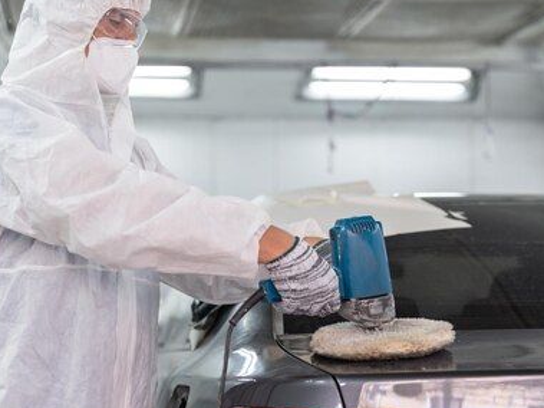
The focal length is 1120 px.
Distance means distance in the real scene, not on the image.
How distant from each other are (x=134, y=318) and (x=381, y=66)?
4.98 metres

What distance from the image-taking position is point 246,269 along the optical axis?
2005 millimetres

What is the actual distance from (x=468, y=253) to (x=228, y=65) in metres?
4.36

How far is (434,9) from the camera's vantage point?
6531 millimetres

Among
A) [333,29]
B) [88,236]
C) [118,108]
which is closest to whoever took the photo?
[88,236]

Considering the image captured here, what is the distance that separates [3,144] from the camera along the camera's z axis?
206 cm

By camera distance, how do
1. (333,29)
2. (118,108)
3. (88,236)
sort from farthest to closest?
1. (333,29)
2. (118,108)
3. (88,236)

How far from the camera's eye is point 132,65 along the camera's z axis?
2.32m

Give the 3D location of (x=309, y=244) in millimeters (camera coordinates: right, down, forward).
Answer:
(70, 77, 2100)

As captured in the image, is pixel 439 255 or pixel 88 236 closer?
pixel 88 236

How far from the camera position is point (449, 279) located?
2387mm

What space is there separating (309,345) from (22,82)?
0.77 m

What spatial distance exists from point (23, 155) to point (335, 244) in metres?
0.59

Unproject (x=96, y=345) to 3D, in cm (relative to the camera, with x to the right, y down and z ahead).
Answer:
(-34, 27, 214)

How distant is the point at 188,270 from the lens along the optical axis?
2012 mm

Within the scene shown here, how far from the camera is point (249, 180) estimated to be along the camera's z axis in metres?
7.59

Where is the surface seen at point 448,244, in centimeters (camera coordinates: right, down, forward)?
(40, 9, 251)

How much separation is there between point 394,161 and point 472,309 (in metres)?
5.55

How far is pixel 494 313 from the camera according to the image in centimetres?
224

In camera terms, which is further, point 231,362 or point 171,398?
point 171,398

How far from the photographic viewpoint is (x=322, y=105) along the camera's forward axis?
759 cm

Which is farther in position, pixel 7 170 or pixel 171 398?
pixel 171 398

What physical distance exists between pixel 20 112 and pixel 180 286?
0.55 meters
